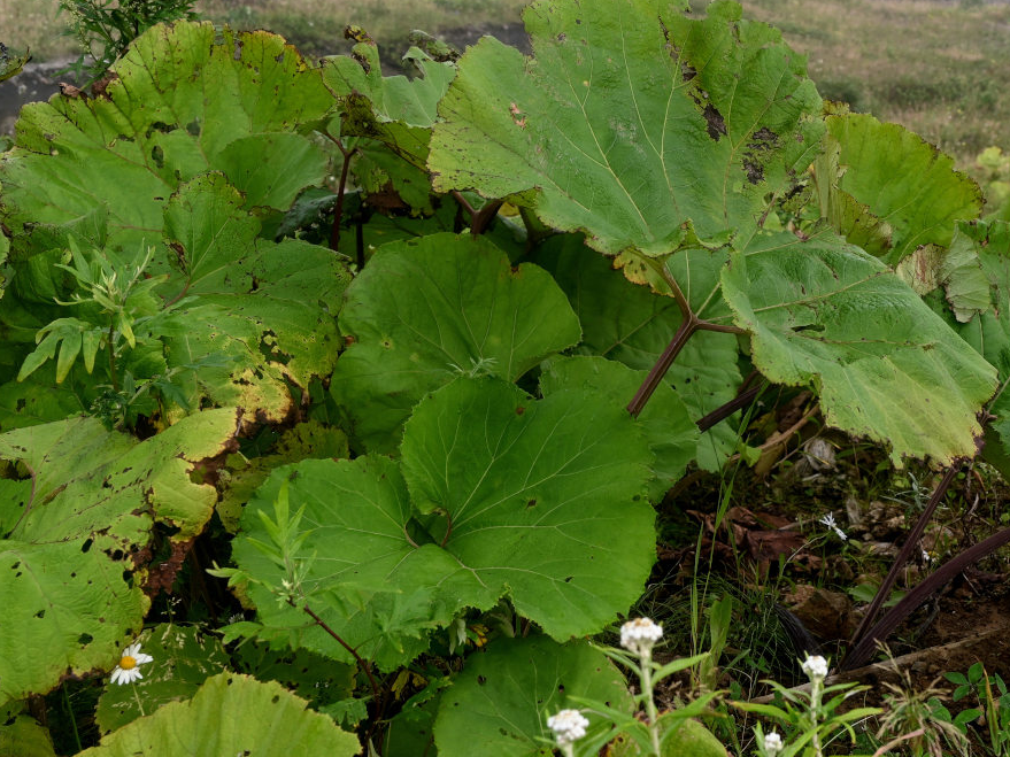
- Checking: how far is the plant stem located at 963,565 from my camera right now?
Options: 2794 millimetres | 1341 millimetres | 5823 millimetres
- 1341 millimetres
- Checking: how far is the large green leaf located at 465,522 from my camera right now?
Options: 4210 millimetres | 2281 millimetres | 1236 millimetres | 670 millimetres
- 1236 millimetres
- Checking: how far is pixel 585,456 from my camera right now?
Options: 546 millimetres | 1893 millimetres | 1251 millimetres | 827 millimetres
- 1251 millimetres
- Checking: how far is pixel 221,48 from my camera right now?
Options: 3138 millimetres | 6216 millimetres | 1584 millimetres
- 1584 millimetres
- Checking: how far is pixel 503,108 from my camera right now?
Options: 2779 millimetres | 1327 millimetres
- 1327 millimetres
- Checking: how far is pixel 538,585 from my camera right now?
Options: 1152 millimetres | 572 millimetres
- 1152 millimetres
